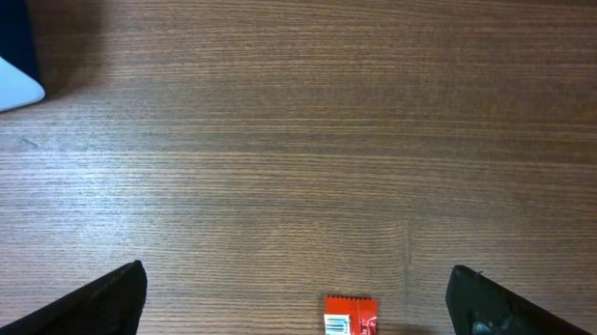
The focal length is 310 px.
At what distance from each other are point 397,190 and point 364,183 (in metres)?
0.023

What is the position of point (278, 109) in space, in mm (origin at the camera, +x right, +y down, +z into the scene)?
(-14, -42, 228)

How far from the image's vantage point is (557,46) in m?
0.232

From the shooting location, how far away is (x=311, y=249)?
8.48 inches

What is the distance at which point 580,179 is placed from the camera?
0.719ft

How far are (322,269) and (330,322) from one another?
0.034m

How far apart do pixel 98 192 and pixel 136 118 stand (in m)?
0.060

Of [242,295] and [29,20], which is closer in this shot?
[242,295]

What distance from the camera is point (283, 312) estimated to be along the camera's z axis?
0.691 ft

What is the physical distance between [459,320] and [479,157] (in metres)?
0.165

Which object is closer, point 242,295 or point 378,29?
point 242,295

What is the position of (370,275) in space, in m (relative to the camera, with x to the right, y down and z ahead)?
(0.049, 0.073, 0.213)

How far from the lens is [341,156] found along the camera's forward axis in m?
0.223

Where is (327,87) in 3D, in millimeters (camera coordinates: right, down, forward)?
(22, -59, 230)

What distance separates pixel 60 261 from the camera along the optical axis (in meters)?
0.217

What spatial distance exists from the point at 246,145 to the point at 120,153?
93 mm

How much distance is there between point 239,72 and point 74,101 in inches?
4.93

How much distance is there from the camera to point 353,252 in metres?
0.215

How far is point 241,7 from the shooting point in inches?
9.39

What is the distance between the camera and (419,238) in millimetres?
215
